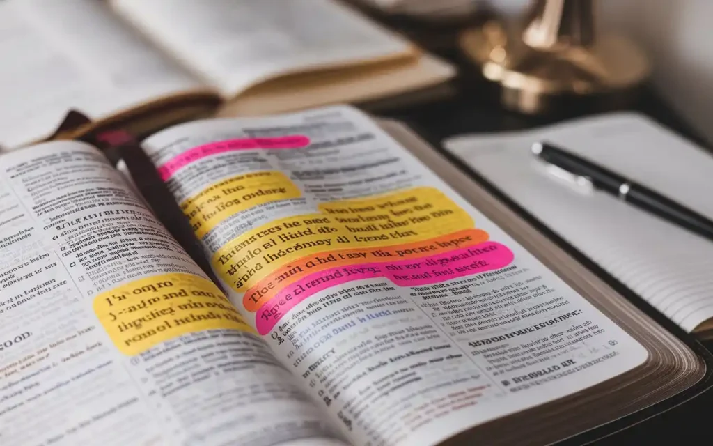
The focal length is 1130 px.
Along whichever side is longest, how long is the brass lamp base?
Answer:
approx. 12.2 cm
How far do you reckon the brass lamp base seen at (553, 67) is from the silver pen clip seen at (571, 178)?
Answer:
approx. 11.4 cm
